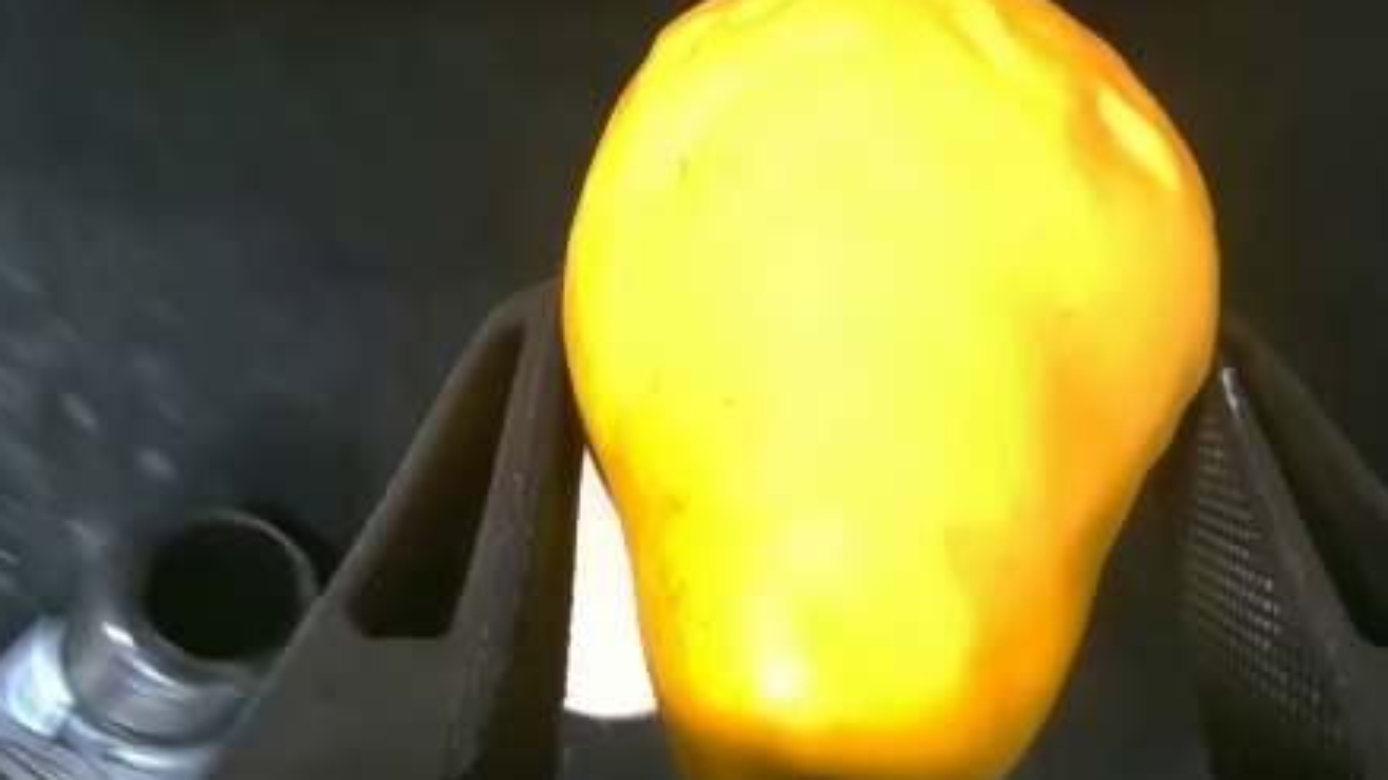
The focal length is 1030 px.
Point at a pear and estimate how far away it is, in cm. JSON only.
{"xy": [885, 388], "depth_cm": 8.7}
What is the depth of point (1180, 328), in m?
0.101
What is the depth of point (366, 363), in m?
0.236
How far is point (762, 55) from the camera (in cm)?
9.9
